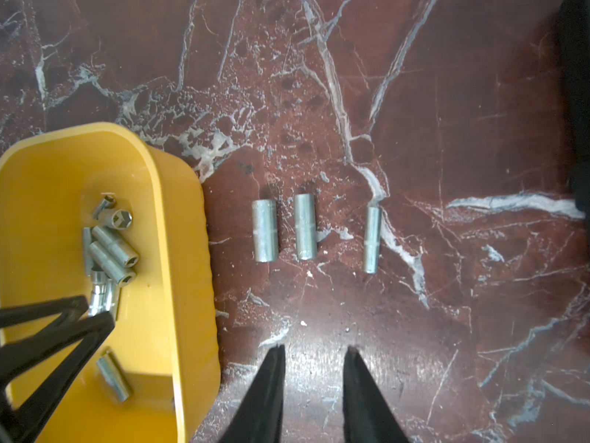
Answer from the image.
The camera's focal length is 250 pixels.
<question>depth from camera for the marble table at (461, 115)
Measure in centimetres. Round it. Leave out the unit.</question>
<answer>17</answer>
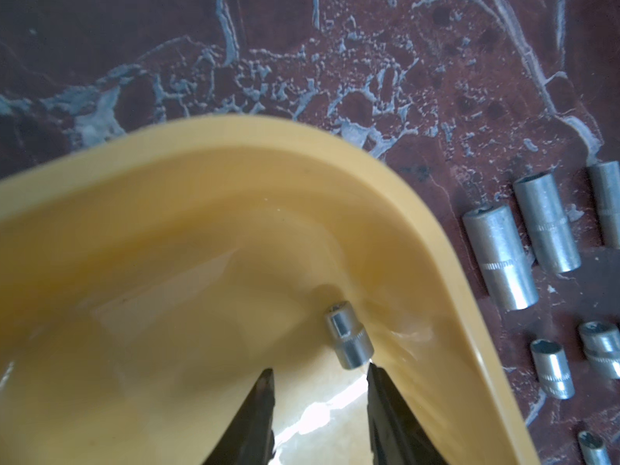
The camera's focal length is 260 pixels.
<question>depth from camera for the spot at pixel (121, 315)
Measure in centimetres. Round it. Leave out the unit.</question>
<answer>10</answer>
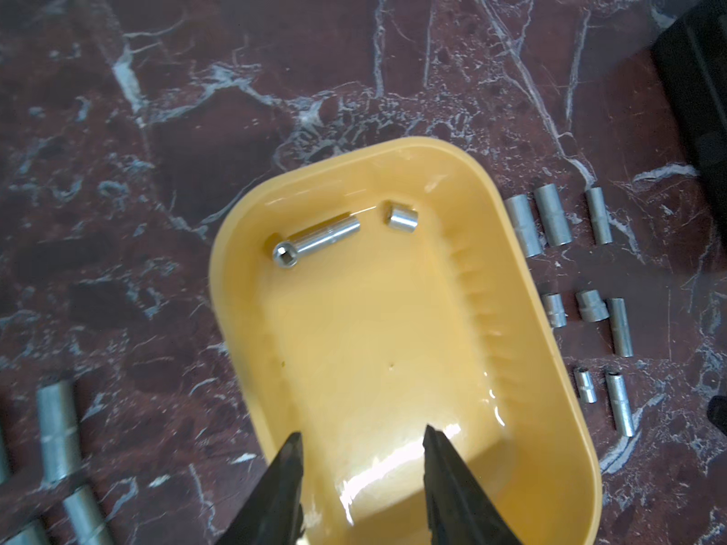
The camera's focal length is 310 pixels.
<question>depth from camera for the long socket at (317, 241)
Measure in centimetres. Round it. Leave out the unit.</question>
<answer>21</answer>
